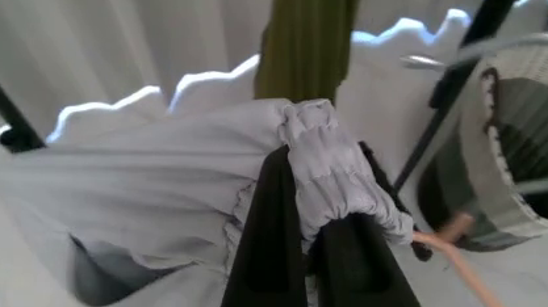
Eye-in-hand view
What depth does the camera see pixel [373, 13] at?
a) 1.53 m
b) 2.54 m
a)
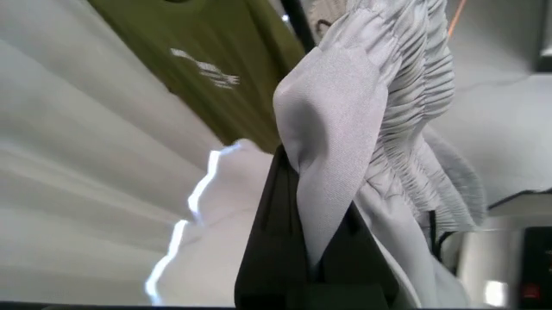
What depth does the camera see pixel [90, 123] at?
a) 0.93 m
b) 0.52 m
a)
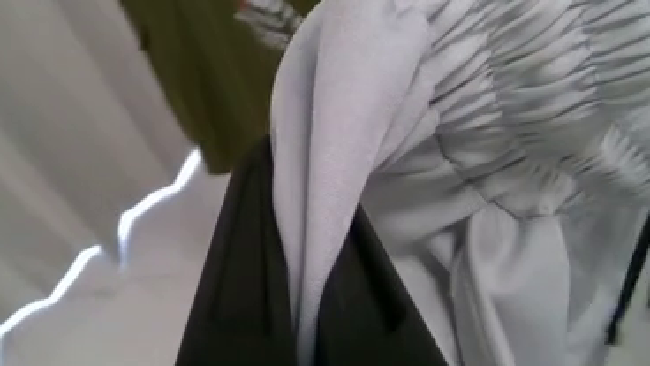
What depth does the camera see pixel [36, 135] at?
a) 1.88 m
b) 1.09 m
b)
